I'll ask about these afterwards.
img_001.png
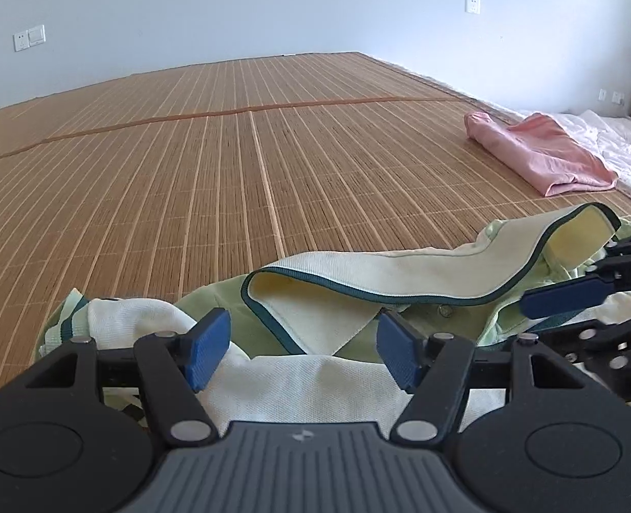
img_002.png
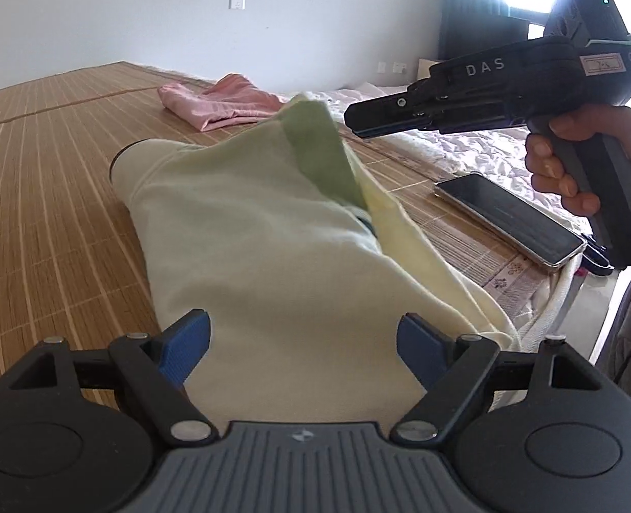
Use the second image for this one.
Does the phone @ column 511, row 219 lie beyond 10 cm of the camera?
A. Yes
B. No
A.
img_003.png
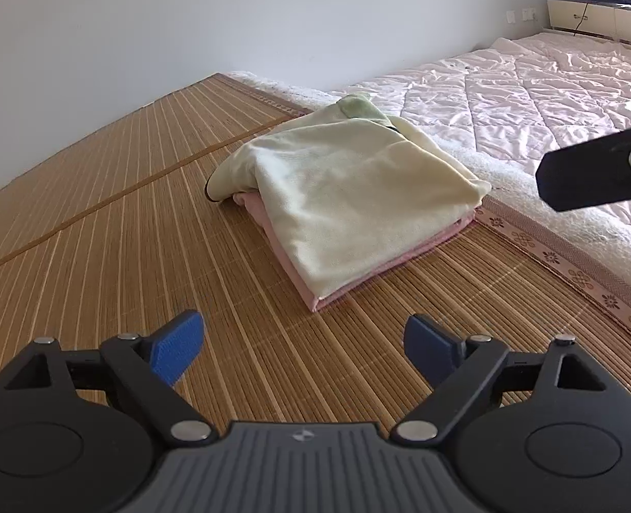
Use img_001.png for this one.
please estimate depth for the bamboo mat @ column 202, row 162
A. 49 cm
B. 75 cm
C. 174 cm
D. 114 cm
A.
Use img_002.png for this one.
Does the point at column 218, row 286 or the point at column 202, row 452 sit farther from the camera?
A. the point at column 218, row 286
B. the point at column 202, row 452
A.
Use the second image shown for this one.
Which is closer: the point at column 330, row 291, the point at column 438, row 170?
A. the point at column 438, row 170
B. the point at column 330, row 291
B.
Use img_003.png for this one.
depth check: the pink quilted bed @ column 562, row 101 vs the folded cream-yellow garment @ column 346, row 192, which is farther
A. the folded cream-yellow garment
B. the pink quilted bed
B.
